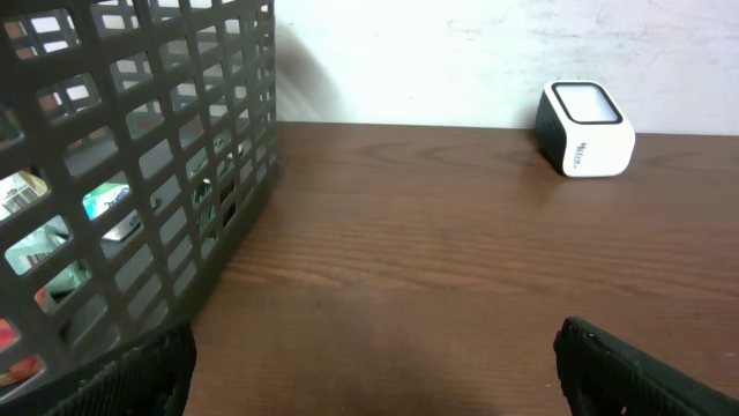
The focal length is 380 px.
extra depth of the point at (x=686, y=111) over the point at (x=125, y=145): 40.0 cm.
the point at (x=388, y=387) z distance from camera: 24.6 cm.
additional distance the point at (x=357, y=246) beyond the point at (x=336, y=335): 8.1 cm.
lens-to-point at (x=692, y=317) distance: 29.4 cm.
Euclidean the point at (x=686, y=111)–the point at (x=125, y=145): 72.9 cm.
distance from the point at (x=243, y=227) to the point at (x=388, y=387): 20.2 cm.
